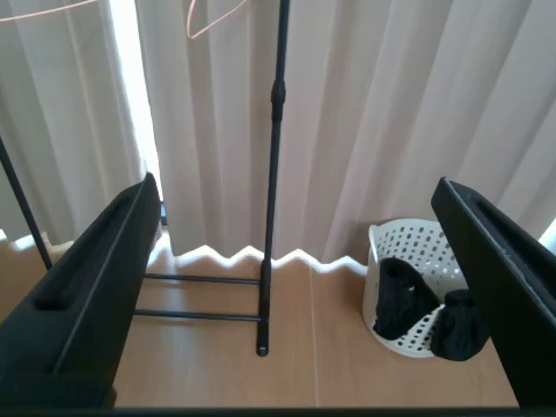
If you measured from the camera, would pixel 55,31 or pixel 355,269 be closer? pixel 55,31
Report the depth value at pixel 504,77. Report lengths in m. 1.02
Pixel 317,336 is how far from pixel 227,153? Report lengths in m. 0.70
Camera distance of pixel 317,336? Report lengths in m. 1.31
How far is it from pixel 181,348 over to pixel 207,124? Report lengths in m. 0.74
